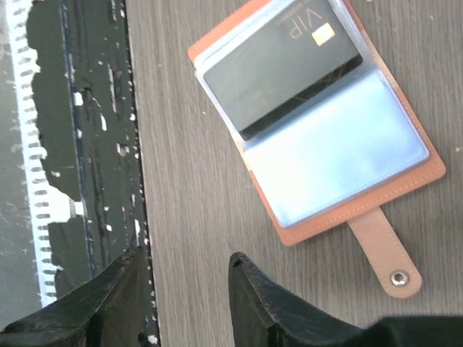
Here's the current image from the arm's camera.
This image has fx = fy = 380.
Operator: How far does the card holder @ (343, 160) sit to either side of the jaws, in centimeters?
Robot: 9.7 centimetres to the right
Operator: Distance from the jaw tips to the card holder @ (343, 160) along the approach axis, in centimeters?
Robot: 9.2 centimetres
